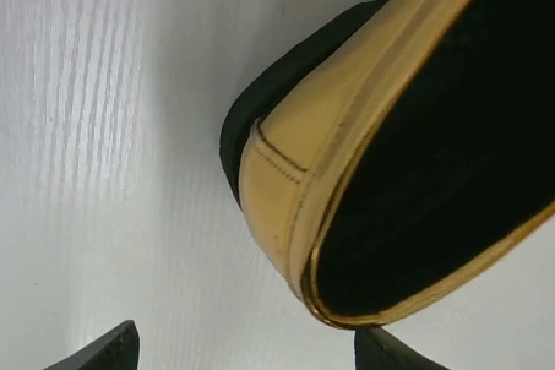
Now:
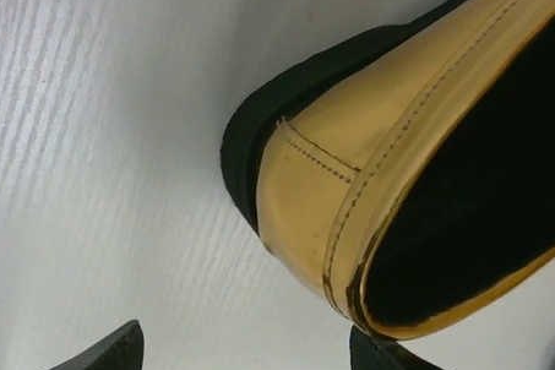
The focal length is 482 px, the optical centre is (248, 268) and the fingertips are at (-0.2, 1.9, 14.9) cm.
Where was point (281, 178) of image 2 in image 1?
[250, 182]
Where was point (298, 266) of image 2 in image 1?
[278, 260]
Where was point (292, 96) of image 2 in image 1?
[265, 97]
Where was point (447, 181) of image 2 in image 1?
[446, 152]
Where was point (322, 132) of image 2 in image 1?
[280, 134]
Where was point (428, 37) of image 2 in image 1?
[369, 29]
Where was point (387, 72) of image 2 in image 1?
[333, 70]
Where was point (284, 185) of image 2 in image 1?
[253, 189]
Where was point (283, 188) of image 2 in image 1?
[252, 191]
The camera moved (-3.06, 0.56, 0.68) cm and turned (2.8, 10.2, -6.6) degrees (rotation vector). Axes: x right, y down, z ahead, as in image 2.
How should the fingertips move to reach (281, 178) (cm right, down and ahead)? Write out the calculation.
In image 1: (250, 182)
Lens distortion: small
With the camera's turn undone = (250, 182) rotated by (-2.8, -10.2, 6.6) degrees = (172, 201)
Disparity in x = 172 - 281 = -109 px
Pixels from centre = 172 - 248 = -76 px
Depth = (focal length * move right - pixels from centre * move ahead) / disparity = (482 * (-3.06) - (-76) * 0.68) / (-109) = (-1474.92 - (-51.68)) / (-109) = -1423.24 / (-109) = 13.1 cm
Right of the camera = (x - centre x) * depth / focal length = (281 - 248) * 13.1 / 482 = 0.9 cm
Down from the camera = (y - centre y) * depth / focal length = (178 - 268) * 13.1 / 482 = -2.4 cm
From the fingertips = (right, down, depth) - fingertips = (0.9, -2.4, 13.1) - (-0.2, 1.9, 14.9) = (1.1, -4.3, -1.8) cm
Would the fingertips close on that exact spot? no
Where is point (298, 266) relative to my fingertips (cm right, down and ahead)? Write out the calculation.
In image 1: (278, 260)
Lens distortion: small
With the camera's turn undone = (278, 260) rotated by (-2.8, -10.2, 6.6) degrees = (191, 282)
Disparity in x = 191 - 298 = -107 px
Pixels from centre = 191 - 248 = -57 px
Depth = (focal length * move right - pixels from centre * move ahead) / disparity = (482 * (-3.06) - (-57) * 0.68) / (-107) = (-1474.92 - (-38.76)) / (-107) = -1436.16 / (-107) = 13.4 cm
Right of the camera = (x - centre x) * depth / focal length = (298 - 248) * 13.4 / 482 = 1.4 cm
Down from the camera = (y - centre y) * depth / focal length = (266 - 268) * 13.4 / 482 = -0.1 cm
From the fingertips = (right, down, depth) - fingertips = (1.4, -0.1, 13.4) - (-0.2, 1.9, 14.9) = (1.6, -2.0, -1.5) cm
Would the fingertips close on that exact spot? no
